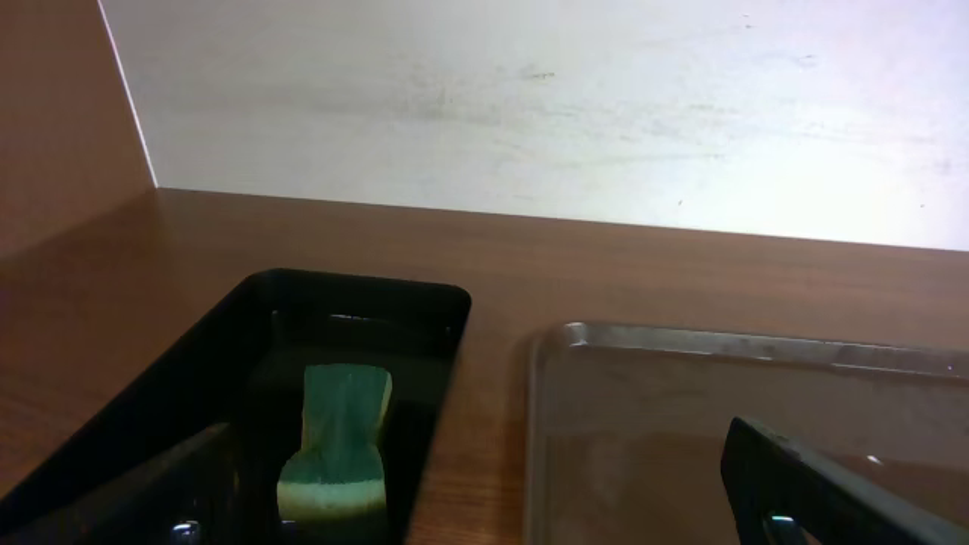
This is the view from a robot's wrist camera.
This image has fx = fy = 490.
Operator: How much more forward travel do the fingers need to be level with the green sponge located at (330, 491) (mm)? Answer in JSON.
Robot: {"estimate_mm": 102}
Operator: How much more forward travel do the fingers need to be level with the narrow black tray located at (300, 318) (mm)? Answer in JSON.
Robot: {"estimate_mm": 282}
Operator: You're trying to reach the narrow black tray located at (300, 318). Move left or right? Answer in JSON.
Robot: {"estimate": "left"}
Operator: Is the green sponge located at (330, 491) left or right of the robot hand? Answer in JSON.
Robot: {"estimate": "left"}
